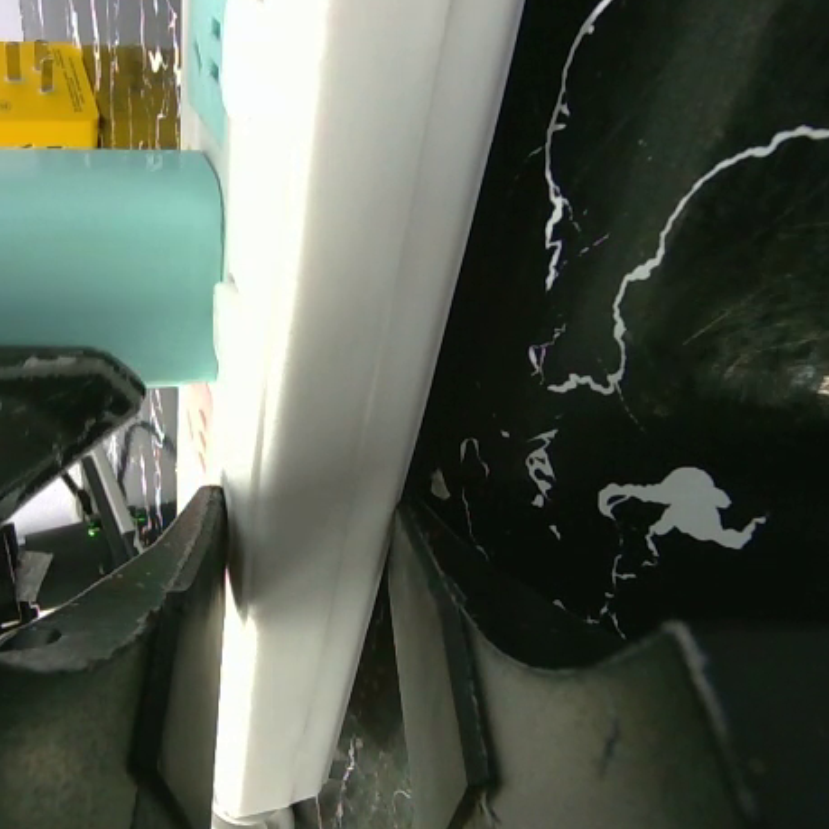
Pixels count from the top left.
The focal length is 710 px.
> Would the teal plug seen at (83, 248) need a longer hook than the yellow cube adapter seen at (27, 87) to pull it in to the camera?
No
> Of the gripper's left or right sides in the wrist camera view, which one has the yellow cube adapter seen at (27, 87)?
Left
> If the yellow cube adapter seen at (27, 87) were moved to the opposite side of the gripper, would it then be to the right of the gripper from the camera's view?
Yes
